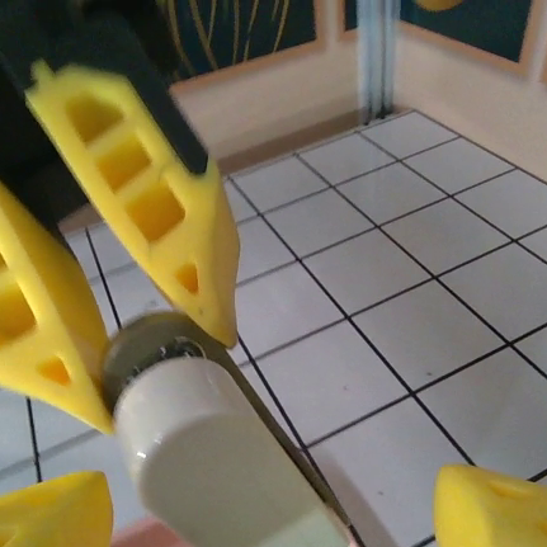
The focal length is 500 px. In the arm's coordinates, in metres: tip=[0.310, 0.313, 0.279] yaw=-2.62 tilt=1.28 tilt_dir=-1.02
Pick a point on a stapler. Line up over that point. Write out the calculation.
Stapler: at (220, 489)
Going straight down, the gripper lands at: (269, 494)
Error right in the image ≈ -0.007 m
Error up in the image ≈ -0.005 m
Image right, in the arm's axes = (cos(yaw), sin(yaw)) = (cos(-2.62), sin(-2.62)) = (-0.867, -0.498)
Image up, in the arm's axes = (-sin(yaw), cos(yaw)) = (0.498, -0.867)
Move = error right × image right + error up × image up = -0.007 × (-0.867, -0.498) + (-0.005) × (0.498, -0.867) = (0.004, 0.008) m
New position = tip + move = (0.310, 0.313) + (0.004, 0.008) = (0.314, 0.321) m
Distance to move = √(0.004² + 0.008²) = 0.009 m
Already lined up (within 0.02 m)? 0.009 < 0.02, so yes
